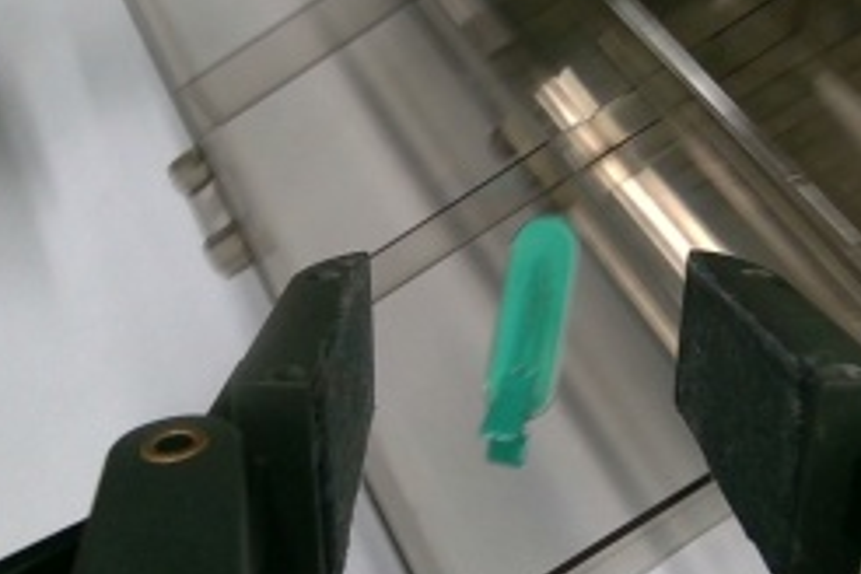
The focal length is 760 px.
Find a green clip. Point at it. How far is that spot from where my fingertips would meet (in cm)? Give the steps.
Where the fingertips would meet: pixel (527, 316), depth ≈ 11.2 cm
Green clip: pixel (544, 250), depth ≈ 16.5 cm
Ahead = object depth − fingertip depth = 16.5 − 11.2 = 5.3 cm
Right of the fingertips ≈ 0.8 cm
Down from the fingertips ≈ -1.1 cm
Distance = √(ahead² + right² + down²) = √(5.3² + 0.8² + (-1.1)²) = 5.5 cm
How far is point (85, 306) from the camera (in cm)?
26.9
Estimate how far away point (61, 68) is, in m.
0.323
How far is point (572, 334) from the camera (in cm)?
23.3
